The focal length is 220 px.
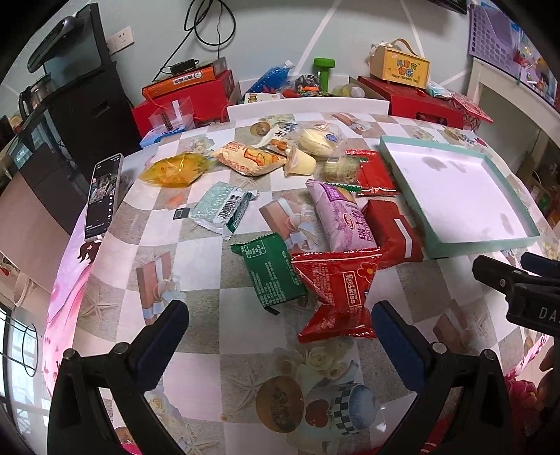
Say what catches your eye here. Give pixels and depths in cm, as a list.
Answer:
- green packet (273, 271): 19.2 cm
- purple Swiss-roll packet (341, 217): 20.1 cm
- dark red packet (396, 229): 20.3 cm
- phone (102, 196): 27.9 cm

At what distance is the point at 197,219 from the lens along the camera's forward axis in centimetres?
24.3

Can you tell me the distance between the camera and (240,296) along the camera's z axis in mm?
206

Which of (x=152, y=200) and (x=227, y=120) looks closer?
(x=152, y=200)

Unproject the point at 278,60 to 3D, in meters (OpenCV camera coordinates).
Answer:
(-0.002, -0.630, 0.557)

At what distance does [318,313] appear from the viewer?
0.550 ft

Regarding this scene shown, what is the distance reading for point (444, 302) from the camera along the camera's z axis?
0.575ft

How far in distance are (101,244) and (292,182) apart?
0.27 m

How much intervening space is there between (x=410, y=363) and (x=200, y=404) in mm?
178

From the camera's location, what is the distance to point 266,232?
0.25 meters

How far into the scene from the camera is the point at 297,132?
34.0 centimetres

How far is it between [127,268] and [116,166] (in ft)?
0.71

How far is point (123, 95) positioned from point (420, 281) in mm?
867

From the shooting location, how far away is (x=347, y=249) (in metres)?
0.19

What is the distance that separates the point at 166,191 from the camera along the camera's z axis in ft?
1.02

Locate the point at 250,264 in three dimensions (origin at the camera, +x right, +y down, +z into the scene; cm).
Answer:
(-2.6, 2.2, 19.7)

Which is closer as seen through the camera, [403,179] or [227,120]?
[403,179]

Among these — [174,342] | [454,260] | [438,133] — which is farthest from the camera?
[438,133]
